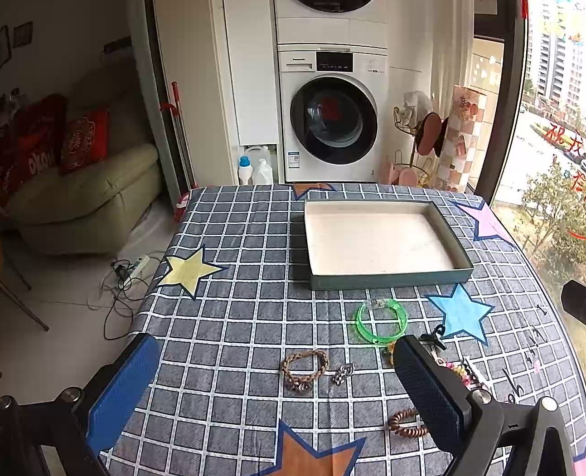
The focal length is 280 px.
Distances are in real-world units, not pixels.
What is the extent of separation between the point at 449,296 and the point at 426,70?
1.565 m

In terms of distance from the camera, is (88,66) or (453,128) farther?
(88,66)

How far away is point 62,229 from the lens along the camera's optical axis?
104.1 centimetres

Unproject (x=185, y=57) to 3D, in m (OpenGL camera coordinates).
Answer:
(-0.463, 0.820, -0.996)

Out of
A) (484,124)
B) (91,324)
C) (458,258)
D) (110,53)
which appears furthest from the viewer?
(110,53)

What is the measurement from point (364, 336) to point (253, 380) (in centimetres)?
16.4

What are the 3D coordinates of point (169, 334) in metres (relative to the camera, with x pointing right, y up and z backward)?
(-0.183, -0.143, -0.371)

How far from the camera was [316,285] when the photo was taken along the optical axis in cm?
42.4

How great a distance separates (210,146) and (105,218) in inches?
23.86

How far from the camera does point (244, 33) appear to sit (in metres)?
1.181

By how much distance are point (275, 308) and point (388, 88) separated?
1454 mm

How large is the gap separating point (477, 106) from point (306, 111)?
0.889 m

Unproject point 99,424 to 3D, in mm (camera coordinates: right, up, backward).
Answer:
(-56, -54, -53)

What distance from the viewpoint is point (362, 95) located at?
123.8 centimetres

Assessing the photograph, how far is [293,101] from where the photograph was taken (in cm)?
141.2

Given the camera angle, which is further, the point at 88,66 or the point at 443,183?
the point at 88,66

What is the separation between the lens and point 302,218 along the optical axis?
0.584 metres

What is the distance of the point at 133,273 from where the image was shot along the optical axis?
1184 millimetres

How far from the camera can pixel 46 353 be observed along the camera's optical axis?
0.818m

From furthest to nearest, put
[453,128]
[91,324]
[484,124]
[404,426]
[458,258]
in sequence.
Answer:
1. [484,124]
2. [453,128]
3. [91,324]
4. [458,258]
5. [404,426]

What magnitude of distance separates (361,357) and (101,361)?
105.4 cm

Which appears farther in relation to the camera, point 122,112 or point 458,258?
point 122,112

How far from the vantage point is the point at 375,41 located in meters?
1.180
